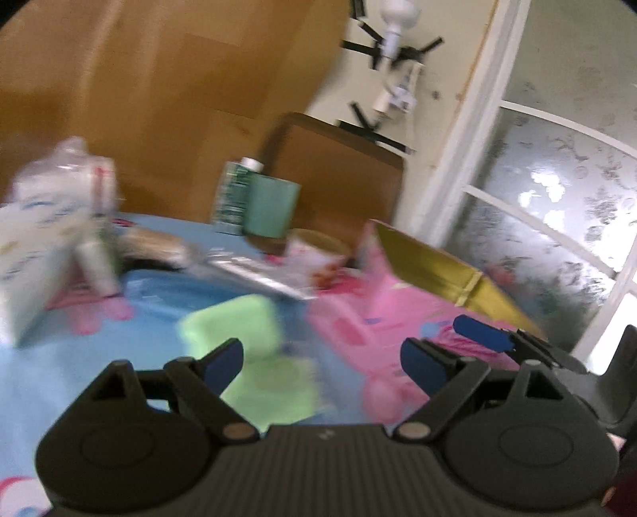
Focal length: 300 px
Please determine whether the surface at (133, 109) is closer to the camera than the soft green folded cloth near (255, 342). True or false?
false

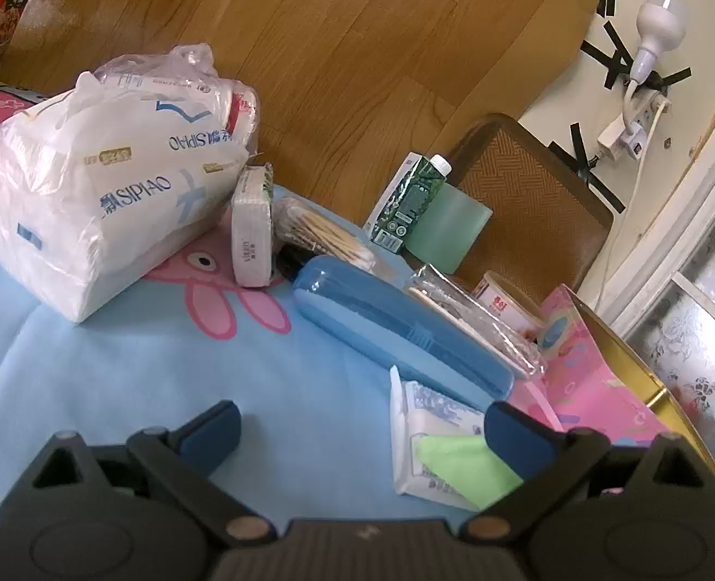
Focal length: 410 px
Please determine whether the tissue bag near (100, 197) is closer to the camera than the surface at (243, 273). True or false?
true

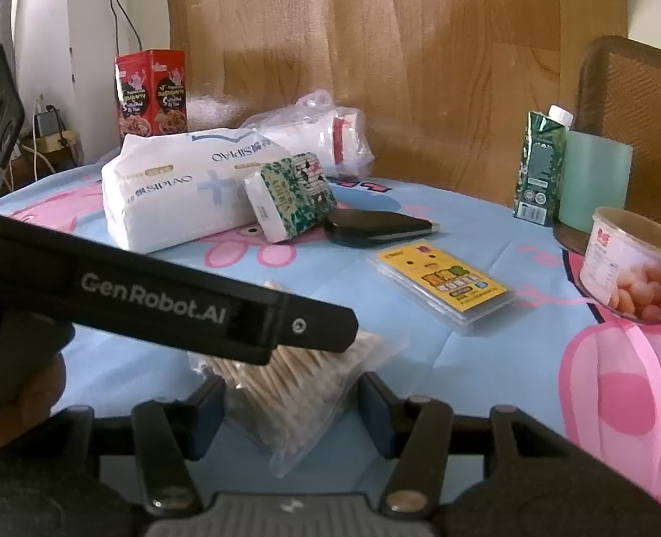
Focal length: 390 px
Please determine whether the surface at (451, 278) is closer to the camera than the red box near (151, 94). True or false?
true

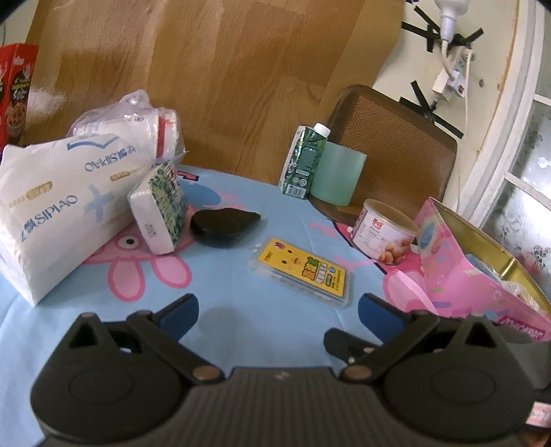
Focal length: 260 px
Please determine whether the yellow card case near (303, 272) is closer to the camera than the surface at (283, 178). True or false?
true

